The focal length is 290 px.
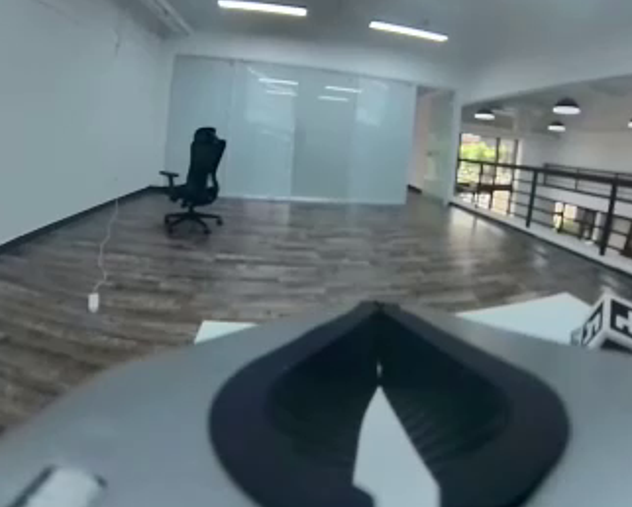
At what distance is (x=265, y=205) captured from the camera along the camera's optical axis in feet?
14.08

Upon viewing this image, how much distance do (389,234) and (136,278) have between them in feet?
8.27

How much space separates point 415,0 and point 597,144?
12.873 feet

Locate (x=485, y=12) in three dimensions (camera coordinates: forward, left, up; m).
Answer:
(3.059, -2.561, 3.592)

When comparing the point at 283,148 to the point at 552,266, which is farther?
the point at 283,148

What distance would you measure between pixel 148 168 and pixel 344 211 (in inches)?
117.79

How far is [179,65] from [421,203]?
4661mm

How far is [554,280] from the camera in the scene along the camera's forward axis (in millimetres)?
2183

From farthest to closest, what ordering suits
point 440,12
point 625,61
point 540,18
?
1. point 440,12
2. point 540,18
3. point 625,61

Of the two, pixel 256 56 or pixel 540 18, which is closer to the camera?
pixel 540 18

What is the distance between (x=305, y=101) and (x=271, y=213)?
6.063 feet

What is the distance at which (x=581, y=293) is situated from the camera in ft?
6.27

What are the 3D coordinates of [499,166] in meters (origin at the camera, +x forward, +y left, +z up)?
(4.055, -2.946, 1.289)

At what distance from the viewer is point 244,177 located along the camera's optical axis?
4.53 metres

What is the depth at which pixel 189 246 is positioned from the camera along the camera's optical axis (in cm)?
273.0

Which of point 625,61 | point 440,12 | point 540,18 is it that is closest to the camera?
point 625,61

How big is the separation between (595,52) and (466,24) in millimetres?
2476

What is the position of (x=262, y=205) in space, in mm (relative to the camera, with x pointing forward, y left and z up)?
(4293, 787, 671)

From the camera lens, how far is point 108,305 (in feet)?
5.78

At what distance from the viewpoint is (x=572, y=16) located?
192.4cm

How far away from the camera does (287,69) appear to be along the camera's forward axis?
13.120ft

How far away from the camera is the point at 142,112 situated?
143.11 inches

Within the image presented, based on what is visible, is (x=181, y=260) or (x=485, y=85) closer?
(x=181, y=260)
